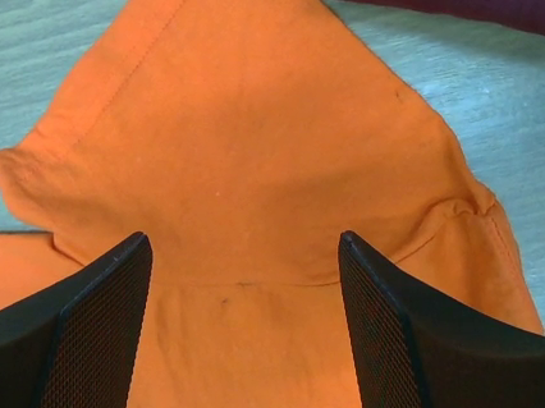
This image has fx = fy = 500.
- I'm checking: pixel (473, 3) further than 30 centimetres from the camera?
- no
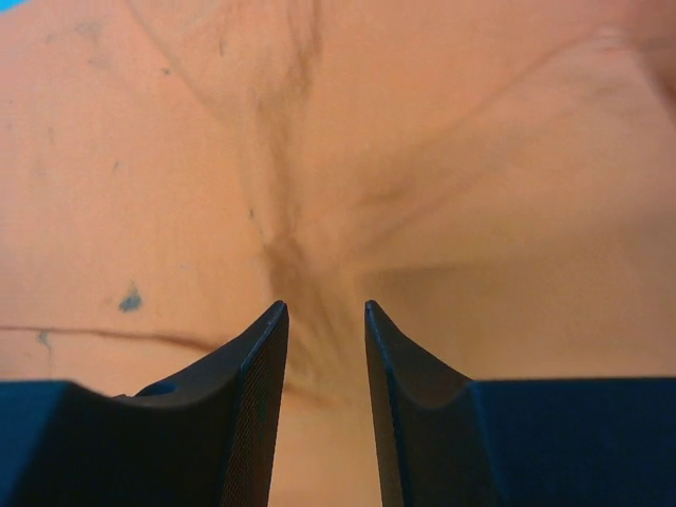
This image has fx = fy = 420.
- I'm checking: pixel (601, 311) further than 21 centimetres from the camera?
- no
